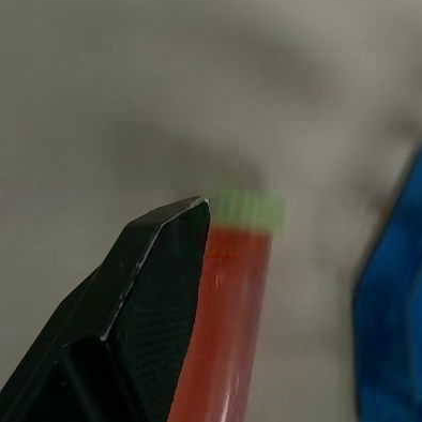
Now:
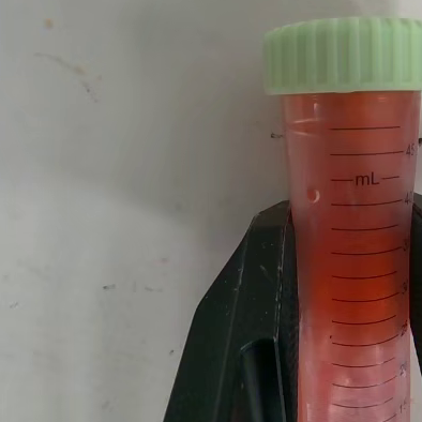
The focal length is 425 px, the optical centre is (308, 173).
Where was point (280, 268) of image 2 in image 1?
on the gripper
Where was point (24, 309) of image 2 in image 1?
out of view
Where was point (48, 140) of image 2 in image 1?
out of view
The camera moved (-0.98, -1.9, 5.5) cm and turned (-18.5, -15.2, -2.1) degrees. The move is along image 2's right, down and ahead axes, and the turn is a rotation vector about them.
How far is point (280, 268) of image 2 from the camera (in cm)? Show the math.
In image 1: it moves with the camera, so can't triangulate
Estimated depth ≈ 7.1 cm
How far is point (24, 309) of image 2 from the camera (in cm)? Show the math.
In image 1: out of view, so can't triangulate
Estimated depth ≈ 10.8 cm
